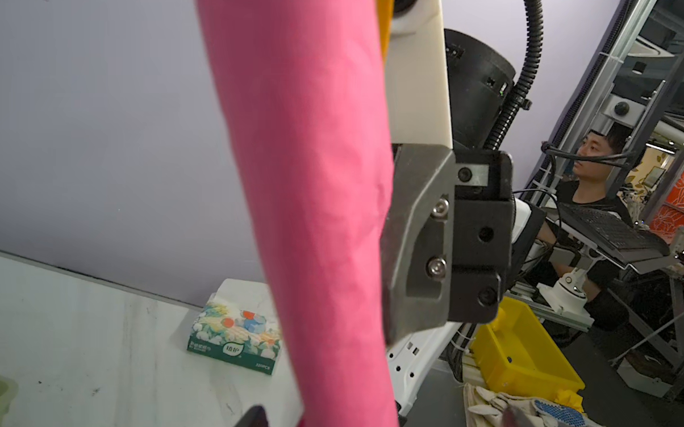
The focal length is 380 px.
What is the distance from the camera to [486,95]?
8.09 inches

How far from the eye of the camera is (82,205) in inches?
28.40

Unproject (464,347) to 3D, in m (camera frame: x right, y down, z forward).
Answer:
(0.277, 0.281, 0.834)

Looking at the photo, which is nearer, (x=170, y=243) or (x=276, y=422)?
(x=276, y=422)

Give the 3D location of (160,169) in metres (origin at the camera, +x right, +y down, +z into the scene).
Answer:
(-0.303, -0.071, 0.697)

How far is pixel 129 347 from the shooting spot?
61.5cm

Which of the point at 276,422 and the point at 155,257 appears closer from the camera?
the point at 276,422

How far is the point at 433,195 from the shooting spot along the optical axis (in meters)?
0.121

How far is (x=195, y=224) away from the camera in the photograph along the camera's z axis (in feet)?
2.403

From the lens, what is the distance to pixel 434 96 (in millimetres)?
138

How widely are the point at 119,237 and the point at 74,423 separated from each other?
1.053ft

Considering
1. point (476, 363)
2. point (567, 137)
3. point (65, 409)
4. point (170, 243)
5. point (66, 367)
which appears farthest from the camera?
point (476, 363)

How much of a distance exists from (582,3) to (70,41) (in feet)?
2.643

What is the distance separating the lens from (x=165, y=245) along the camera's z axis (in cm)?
74.6

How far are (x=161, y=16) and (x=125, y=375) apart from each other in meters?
0.489

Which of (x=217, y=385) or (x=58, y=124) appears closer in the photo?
(x=217, y=385)

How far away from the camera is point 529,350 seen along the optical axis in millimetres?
939

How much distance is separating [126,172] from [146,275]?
0.186 m

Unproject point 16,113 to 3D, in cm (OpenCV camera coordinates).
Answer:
(-50.5, -14.7, 66.7)

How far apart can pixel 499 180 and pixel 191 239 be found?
678mm

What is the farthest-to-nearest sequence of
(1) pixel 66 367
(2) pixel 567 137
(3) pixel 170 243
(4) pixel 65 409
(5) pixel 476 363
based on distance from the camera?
(5) pixel 476 363 > (3) pixel 170 243 > (2) pixel 567 137 > (1) pixel 66 367 > (4) pixel 65 409

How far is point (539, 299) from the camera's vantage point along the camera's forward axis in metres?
1.263

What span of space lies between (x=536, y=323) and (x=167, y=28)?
0.999 m
